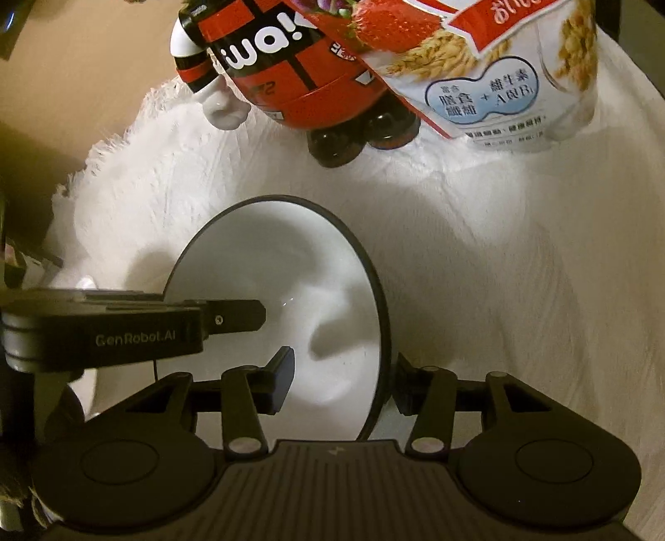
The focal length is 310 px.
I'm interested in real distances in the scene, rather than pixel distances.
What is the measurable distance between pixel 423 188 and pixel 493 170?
47 mm

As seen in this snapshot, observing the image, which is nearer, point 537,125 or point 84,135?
point 537,125

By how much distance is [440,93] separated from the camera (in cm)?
12.6

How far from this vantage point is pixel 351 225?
0.206 metres

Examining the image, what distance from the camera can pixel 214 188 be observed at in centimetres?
26.6

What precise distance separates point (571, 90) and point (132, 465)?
22.5cm

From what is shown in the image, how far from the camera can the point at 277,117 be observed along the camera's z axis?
0.170 metres

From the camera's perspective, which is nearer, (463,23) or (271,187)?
(463,23)

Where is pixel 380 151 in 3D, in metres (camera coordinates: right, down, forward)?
(0.031, -0.091, 0.211)

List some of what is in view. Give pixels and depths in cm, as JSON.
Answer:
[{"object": "cereal bag", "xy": [499, 75], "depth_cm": 10.7}]

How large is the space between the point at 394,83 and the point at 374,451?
0.506 ft

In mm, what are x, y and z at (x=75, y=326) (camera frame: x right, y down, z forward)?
(-77, 14, 68)

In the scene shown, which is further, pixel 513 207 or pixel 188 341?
pixel 513 207

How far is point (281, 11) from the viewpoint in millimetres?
100

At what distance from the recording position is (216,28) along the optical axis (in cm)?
10.7

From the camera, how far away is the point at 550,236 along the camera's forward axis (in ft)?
0.473

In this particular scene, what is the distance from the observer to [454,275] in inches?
6.58

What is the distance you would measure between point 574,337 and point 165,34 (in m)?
0.374
